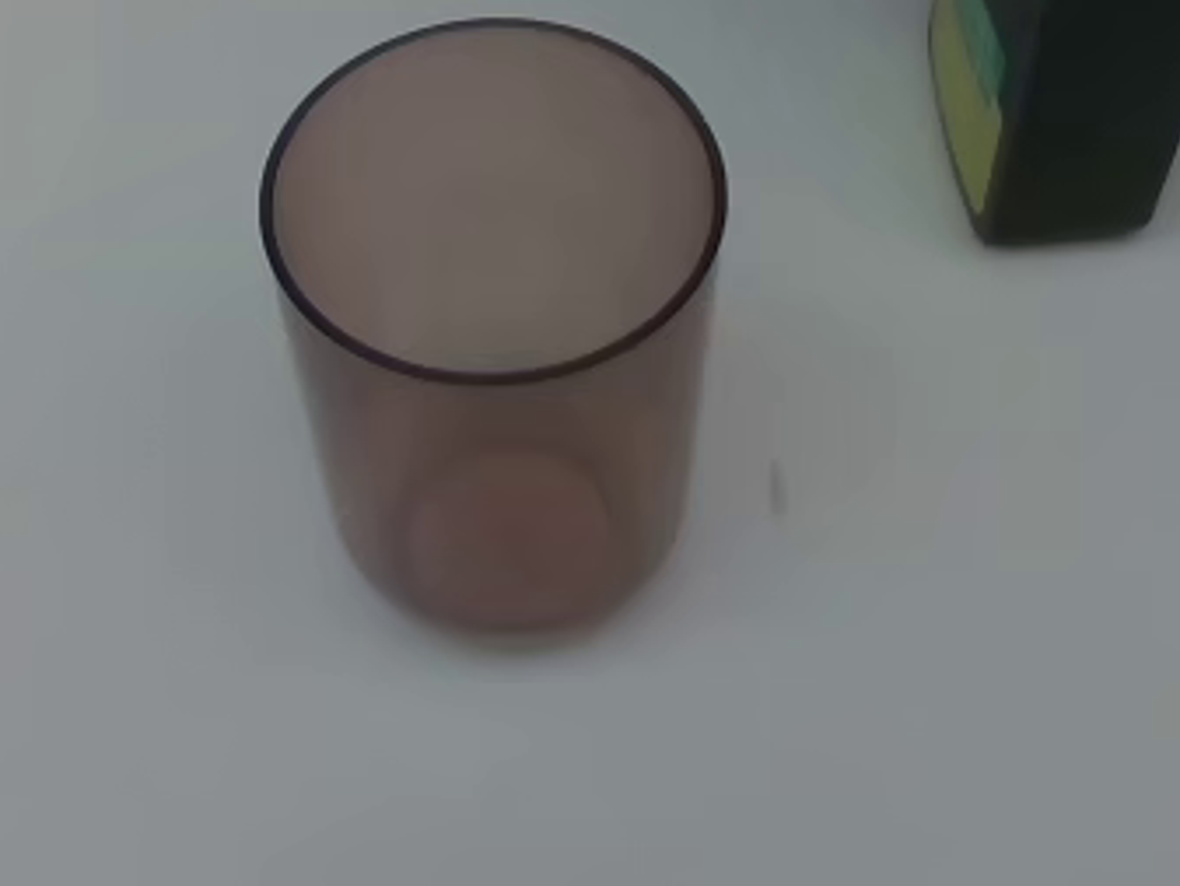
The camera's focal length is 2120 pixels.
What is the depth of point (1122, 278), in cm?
41.7
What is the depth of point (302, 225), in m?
0.325
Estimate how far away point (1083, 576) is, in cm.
37.8
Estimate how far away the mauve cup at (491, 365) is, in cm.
35.8
